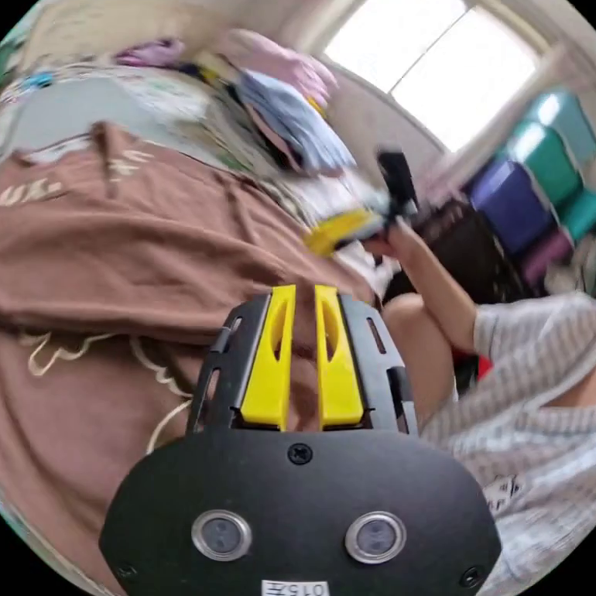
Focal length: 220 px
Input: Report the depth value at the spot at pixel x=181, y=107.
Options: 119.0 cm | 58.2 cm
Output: 58.2 cm
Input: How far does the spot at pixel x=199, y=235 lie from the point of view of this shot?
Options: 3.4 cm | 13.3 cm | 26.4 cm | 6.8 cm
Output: 26.4 cm
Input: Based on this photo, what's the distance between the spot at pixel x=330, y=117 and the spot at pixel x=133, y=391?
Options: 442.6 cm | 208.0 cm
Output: 208.0 cm
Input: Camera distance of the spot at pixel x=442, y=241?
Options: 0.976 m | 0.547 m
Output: 0.976 m
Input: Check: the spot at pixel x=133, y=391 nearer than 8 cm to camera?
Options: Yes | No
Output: No
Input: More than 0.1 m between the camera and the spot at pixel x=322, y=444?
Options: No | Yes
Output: No
